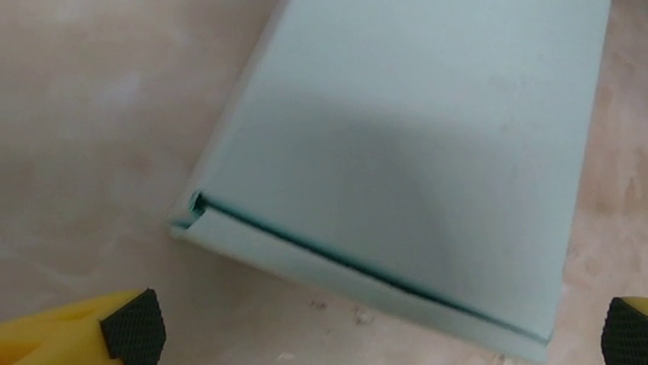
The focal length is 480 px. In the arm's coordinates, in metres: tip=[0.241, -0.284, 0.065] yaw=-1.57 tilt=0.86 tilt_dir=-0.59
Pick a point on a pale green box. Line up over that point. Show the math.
Pale green box: pixel (423, 92)
Spot straight below the gripper: (285, 297)
Error right in the image ≈ 0.018 m
Error up in the image ≈ 0.053 m
Image right, in the arm's axes = (cos(yaw), sin(yaw)) = (cos(-1.57), sin(-1.57)) = (0.001, -1.000)
Image up, in the arm's axes = (-sin(yaw), cos(yaw)) = (1.000, 0.001)
Move = error right × image right + error up × image up = 0.018 × (0.001, -1.000) + 0.053 × (1.000, 0.001) = (0.053, -0.018) m
Goal = tip + move = (0.241, -0.284) + (0.053, -0.018) = (0.294, -0.302) m
Distance to move = √(0.053² + (-0.018)²) = 0.056 m
Lined up to begin with (within 0.02 m)? 0.056 ≥ 0.02, so no
